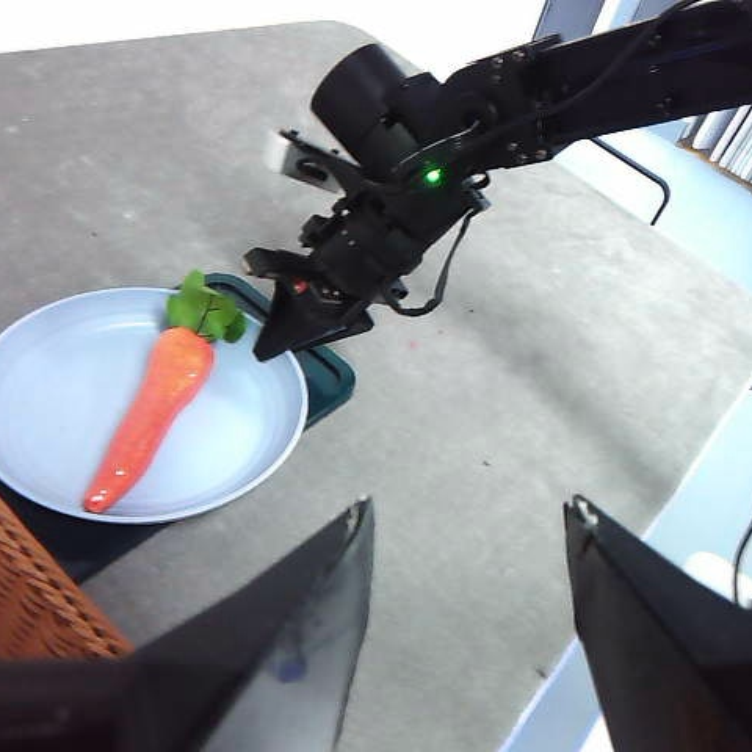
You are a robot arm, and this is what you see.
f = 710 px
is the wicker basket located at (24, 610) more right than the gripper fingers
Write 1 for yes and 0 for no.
0
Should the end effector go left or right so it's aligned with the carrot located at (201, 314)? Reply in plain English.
Should be left.
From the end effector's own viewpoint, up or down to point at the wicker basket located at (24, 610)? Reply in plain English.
It's down.
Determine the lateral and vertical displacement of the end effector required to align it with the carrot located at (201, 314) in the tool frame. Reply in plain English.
The gripper should go 196 millimetres left and 66 millimetres down.
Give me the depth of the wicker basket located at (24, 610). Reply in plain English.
Its depth is about 337 millimetres.
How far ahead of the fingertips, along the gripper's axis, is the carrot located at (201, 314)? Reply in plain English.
The carrot located at (201, 314) is 391 millimetres ahead.
